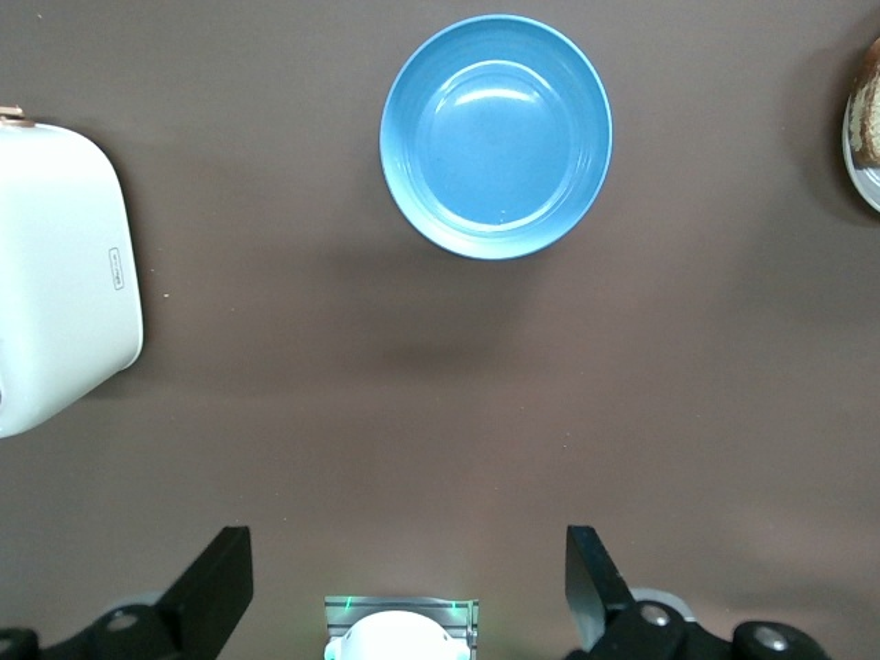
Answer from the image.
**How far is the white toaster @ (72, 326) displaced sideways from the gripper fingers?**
Left 28.7 cm.

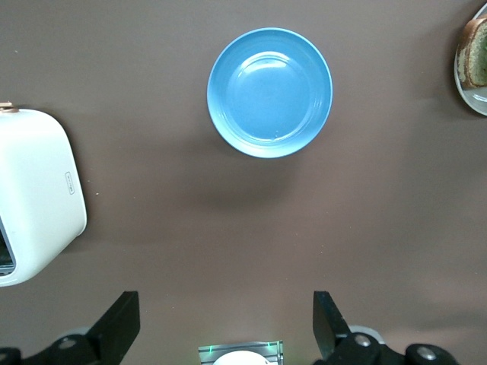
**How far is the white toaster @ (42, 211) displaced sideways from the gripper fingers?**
Left 27.5 cm.

